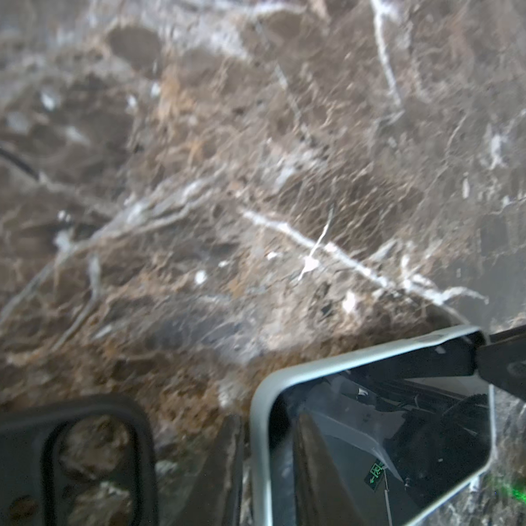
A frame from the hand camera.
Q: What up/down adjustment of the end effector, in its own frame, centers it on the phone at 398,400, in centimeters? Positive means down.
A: 2.5
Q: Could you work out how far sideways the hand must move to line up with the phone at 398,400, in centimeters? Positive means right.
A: 6.0
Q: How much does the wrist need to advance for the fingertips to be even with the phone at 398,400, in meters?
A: 0.031
